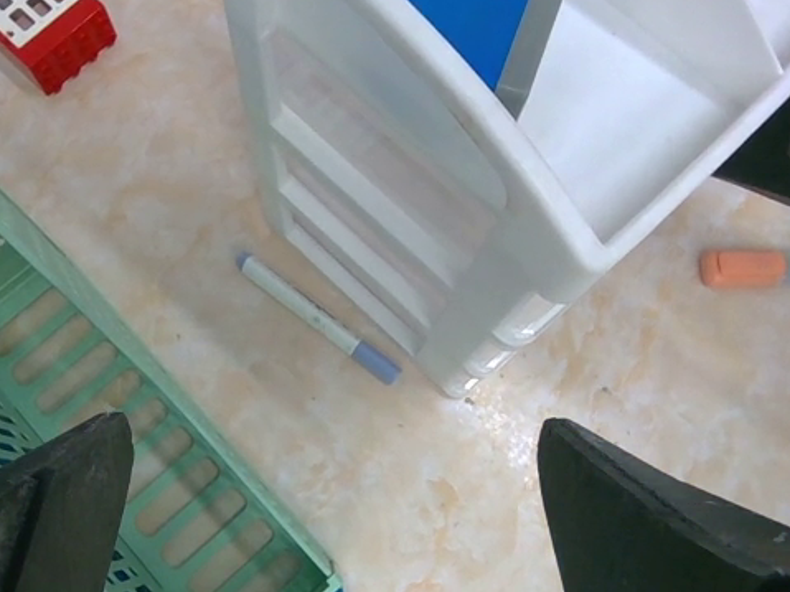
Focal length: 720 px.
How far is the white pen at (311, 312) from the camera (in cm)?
44.6
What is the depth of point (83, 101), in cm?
47.5
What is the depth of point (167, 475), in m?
0.419
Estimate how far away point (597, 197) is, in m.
0.234
